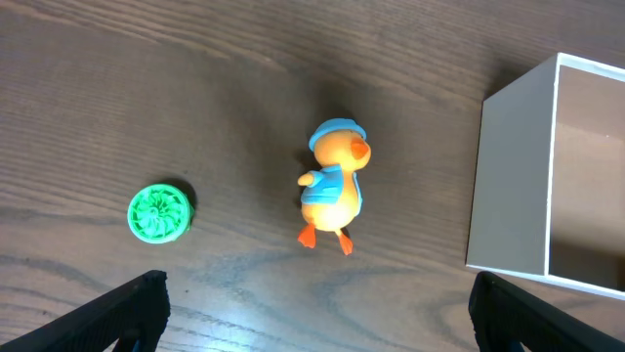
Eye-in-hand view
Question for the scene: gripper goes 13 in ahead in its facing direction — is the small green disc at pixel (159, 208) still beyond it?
no
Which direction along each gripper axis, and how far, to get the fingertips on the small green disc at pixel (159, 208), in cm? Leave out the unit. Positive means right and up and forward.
-13.5, -7.5, 16.5
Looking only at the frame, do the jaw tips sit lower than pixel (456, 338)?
no
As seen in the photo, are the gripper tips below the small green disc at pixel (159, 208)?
yes
